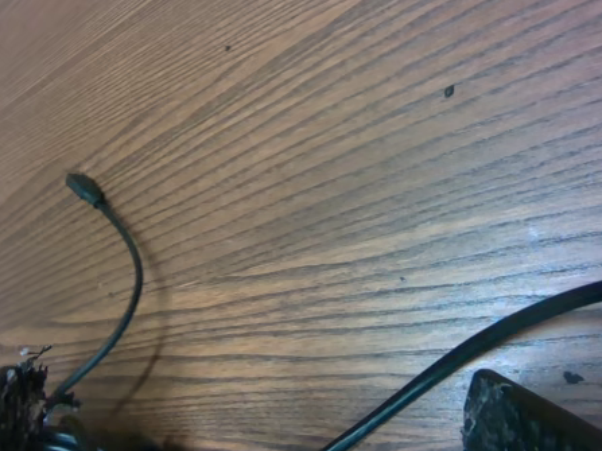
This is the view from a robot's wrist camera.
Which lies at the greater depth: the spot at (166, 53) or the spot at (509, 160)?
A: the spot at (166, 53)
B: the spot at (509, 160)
A

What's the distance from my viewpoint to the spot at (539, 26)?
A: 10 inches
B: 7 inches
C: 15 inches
B

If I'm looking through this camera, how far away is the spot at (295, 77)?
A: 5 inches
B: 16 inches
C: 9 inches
C

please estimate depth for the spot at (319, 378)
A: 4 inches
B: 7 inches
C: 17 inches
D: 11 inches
B

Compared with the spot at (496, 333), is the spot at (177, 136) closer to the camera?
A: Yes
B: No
B

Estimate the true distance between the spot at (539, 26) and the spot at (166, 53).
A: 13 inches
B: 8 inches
B

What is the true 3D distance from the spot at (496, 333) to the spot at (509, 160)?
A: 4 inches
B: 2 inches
B

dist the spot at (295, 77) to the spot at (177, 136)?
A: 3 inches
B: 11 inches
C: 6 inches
A

